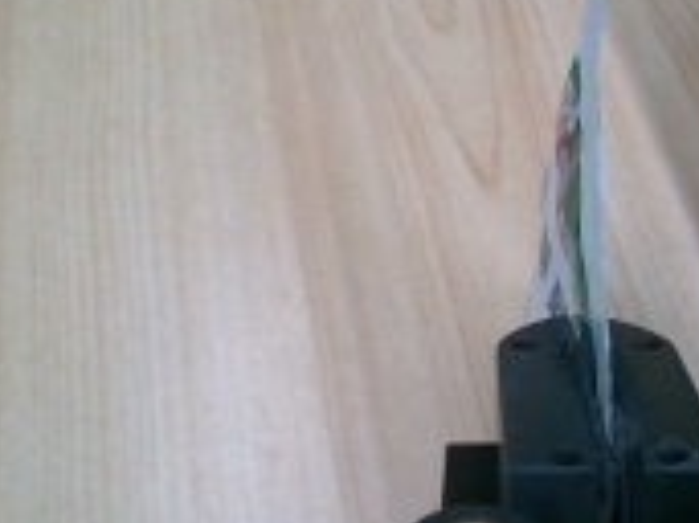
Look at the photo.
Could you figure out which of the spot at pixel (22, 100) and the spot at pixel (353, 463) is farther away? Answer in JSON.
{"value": "spot at pixel (22, 100)"}
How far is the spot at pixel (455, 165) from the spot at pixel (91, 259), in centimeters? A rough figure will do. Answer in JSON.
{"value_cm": 8}
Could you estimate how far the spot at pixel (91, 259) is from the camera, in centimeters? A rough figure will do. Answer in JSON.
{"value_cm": 20}
